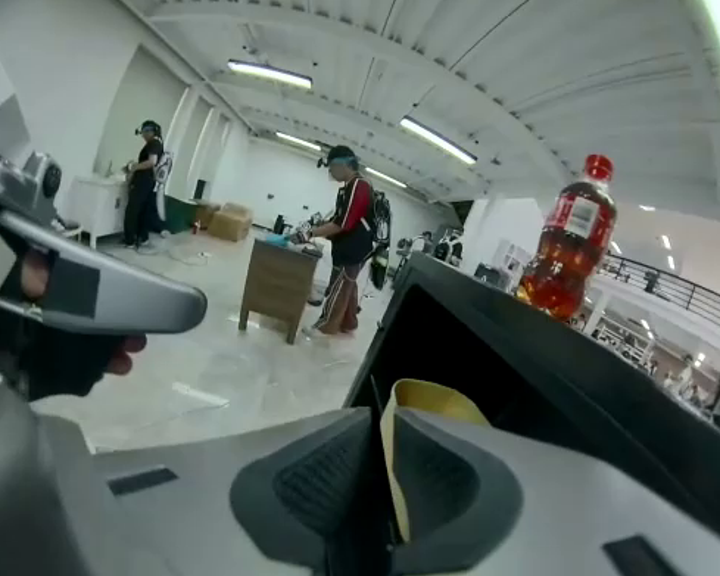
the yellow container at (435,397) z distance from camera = 0.24m.
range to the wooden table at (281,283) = 1.55m.
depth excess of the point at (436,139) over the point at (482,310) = 2.36m.
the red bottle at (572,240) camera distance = 0.13m.
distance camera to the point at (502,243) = 3.47m.
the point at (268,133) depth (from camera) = 4.45m.
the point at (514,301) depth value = 0.11m.
